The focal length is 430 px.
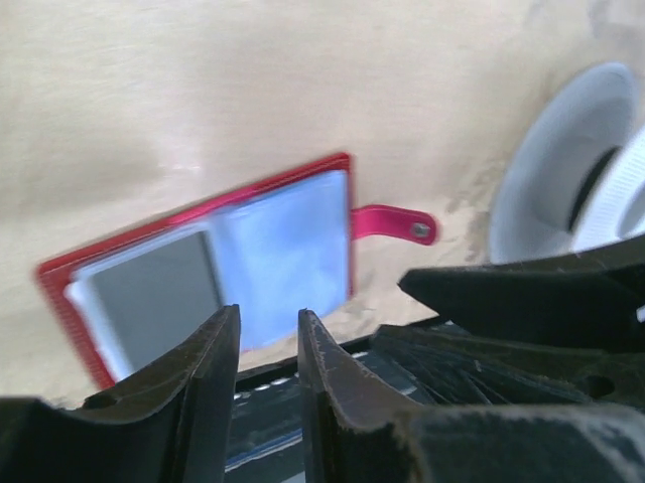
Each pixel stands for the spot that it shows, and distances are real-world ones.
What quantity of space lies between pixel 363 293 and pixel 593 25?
253 mm

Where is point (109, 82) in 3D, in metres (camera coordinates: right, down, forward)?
(-0.078, -0.058, 0.152)

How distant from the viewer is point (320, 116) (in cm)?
21.6

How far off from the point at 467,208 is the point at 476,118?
7.1cm

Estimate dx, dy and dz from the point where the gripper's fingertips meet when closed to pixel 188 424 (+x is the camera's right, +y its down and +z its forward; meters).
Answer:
(-0.004, 0.006, -0.075)

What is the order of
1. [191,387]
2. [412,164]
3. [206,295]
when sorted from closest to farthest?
[191,387], [206,295], [412,164]

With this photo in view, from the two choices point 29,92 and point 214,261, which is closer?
point 29,92

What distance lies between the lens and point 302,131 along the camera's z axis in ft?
0.701

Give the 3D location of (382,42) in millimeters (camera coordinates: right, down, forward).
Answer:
(29, -99, 218)

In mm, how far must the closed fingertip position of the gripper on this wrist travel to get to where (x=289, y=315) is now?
111

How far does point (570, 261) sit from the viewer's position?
0.182 metres

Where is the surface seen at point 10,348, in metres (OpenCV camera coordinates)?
(-0.132, 0.046, 0.172)

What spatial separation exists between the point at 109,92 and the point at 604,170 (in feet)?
1.149

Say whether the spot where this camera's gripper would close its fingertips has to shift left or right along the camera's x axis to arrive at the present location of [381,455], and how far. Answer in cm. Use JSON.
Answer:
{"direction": "right", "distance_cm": 2.4}

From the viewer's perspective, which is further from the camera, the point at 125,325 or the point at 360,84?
the point at 360,84

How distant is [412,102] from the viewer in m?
0.250

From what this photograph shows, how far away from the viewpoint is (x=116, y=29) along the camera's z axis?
0.147 m

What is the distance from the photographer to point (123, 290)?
18.5 cm

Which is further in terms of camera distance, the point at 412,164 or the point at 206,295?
the point at 412,164

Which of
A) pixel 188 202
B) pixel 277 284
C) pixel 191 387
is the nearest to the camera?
pixel 191 387

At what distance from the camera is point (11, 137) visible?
0.141 metres

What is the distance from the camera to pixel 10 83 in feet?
0.442

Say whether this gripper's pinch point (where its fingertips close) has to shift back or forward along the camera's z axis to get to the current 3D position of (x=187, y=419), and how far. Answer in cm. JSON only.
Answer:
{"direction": "back", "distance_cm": 7.6}

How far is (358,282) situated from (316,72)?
0.469ft

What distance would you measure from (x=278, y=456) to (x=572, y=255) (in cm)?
24.7

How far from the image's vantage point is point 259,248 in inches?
8.65

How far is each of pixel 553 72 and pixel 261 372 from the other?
0.293 metres
